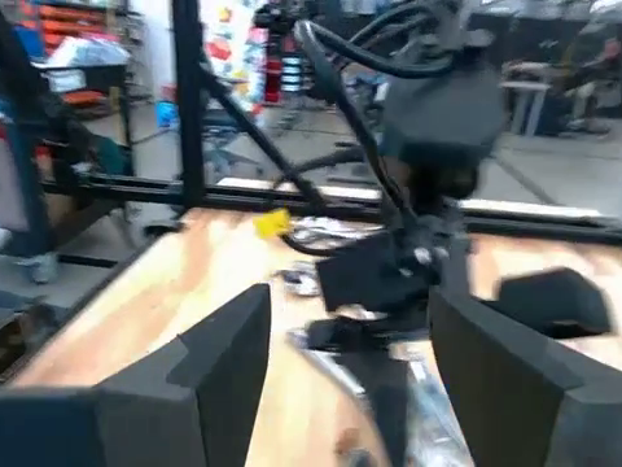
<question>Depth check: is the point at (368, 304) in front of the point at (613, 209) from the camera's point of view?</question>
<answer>yes</answer>
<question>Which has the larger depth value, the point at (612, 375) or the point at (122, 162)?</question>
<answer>point at (122, 162)</answer>
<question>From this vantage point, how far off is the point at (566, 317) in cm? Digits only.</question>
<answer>20.0</answer>
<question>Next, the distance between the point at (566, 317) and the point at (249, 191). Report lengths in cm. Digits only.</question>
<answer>63.3</answer>
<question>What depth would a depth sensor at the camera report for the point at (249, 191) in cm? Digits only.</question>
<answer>77.6</answer>
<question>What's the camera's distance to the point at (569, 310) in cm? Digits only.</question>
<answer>20.0</answer>
